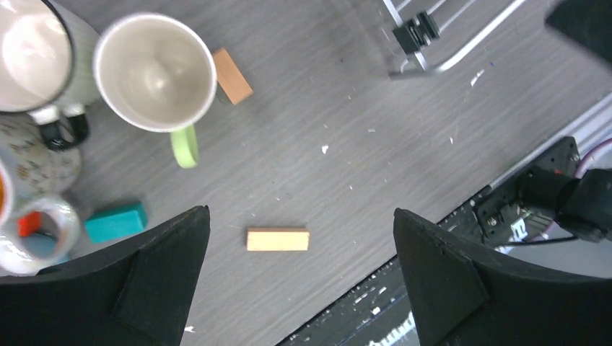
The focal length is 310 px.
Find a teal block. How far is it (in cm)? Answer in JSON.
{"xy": [113, 223], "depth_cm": 30.9}
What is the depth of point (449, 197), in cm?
45.1
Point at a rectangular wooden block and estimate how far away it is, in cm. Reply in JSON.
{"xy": [232, 82], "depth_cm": 31.0}
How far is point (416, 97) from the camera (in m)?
0.40
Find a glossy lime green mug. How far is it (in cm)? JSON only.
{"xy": [154, 64], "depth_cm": 30.8}
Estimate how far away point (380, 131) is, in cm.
39.5
